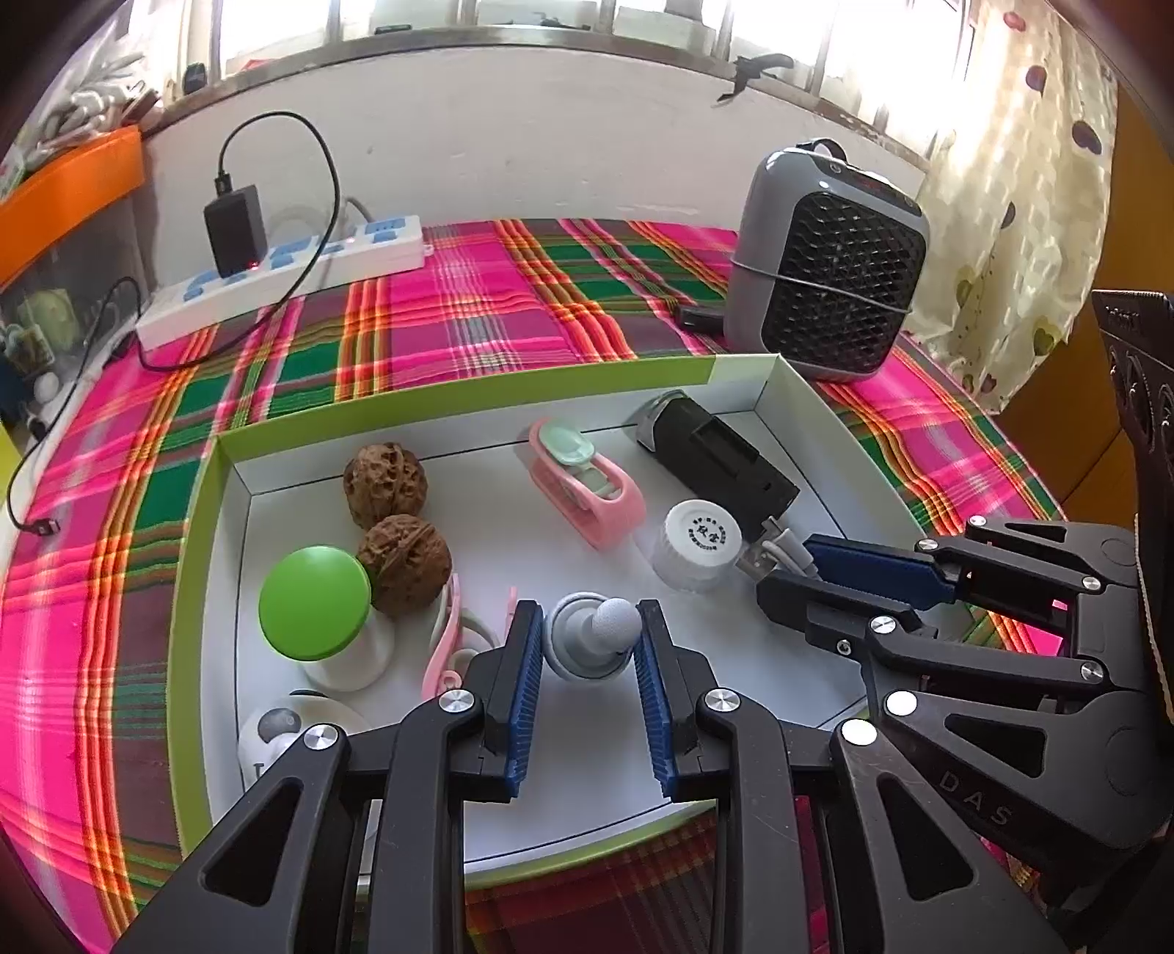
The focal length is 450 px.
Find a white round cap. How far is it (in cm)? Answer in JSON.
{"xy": [698, 544], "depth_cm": 13.8}
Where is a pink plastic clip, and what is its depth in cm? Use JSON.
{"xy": [605, 521], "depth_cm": 14.1}
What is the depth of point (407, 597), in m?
0.12
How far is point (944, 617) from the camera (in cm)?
12.5
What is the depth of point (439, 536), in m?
0.13
